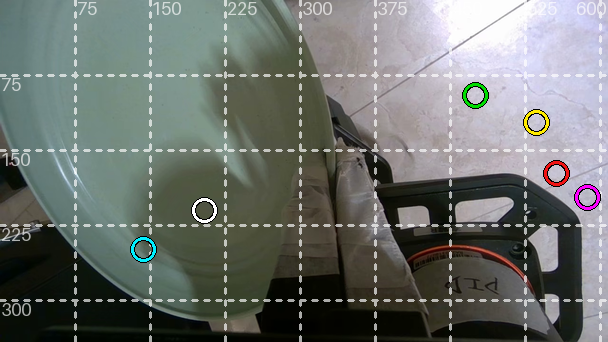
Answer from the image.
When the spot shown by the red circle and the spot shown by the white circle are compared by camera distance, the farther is the spot shown by the red circle.
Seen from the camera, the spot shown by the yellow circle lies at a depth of 55.2 cm.
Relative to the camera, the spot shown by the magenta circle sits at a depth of 57.6 cm.
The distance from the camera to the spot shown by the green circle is 56.1 cm.
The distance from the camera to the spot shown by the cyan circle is 18.9 cm.
